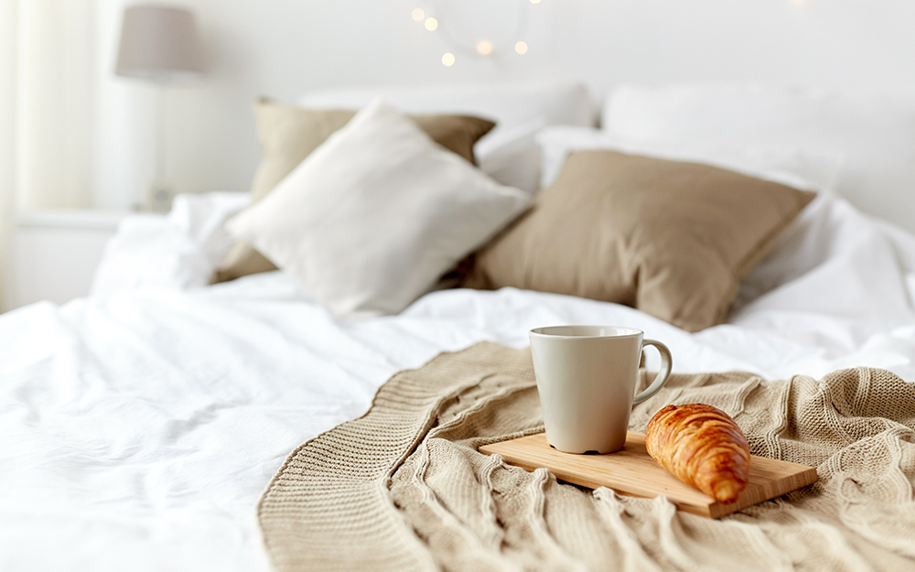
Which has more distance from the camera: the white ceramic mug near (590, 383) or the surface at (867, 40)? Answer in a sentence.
Of the surface at (867, 40) and the white ceramic mug near (590, 383), the more remote from the camera is the surface at (867, 40).
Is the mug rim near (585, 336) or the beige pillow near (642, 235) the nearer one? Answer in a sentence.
Between the mug rim near (585, 336) and the beige pillow near (642, 235), the one closer to the camera is the mug rim.
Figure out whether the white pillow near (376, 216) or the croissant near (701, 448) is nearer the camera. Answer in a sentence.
Measured from the camera, the closer of the croissant near (701, 448) and the white pillow near (376, 216) is the croissant.
